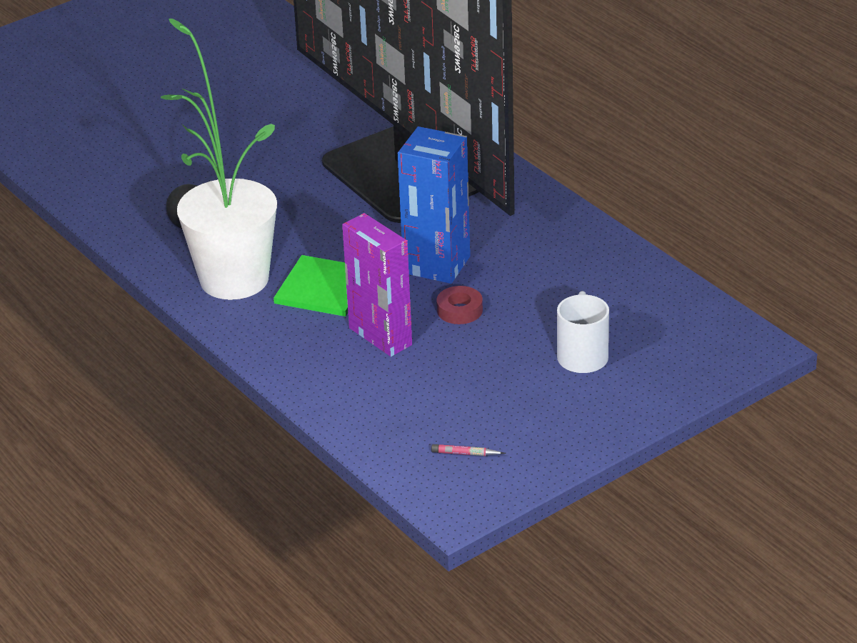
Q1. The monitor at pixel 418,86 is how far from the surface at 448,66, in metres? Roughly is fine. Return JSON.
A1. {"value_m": 0.1}

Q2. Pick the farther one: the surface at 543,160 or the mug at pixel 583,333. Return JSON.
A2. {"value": "surface at 543,160"}

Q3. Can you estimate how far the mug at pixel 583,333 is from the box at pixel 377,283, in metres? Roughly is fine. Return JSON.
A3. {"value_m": 0.3}

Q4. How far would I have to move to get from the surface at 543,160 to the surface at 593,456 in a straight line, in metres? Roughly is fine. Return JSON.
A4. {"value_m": 1.9}

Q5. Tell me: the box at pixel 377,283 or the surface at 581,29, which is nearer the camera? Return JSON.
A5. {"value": "box at pixel 377,283"}

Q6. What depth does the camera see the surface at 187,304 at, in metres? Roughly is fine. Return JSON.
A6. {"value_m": 3.4}

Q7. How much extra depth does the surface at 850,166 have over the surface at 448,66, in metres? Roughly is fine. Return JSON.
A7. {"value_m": 1.5}

